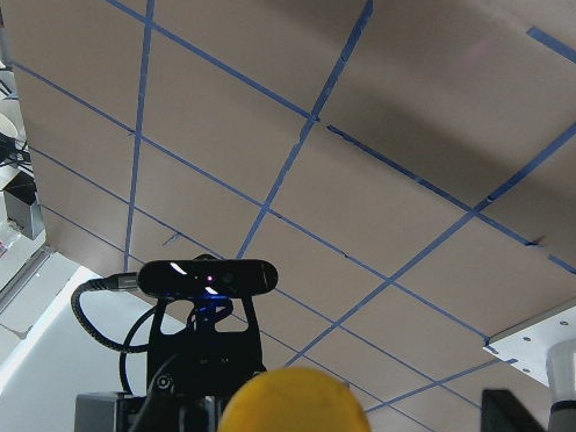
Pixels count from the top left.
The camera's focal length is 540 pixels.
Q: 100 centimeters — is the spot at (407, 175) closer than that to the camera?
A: Yes
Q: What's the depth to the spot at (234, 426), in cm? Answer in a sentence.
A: It's roughly 13.1 centimeters from the lens.
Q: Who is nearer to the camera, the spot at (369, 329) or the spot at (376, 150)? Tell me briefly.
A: Looks like the spot at (376, 150).
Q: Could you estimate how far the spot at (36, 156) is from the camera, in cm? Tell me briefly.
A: About 109.7 centimeters from the camera.
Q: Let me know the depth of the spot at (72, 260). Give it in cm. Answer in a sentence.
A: I'd say 148.2 centimeters.
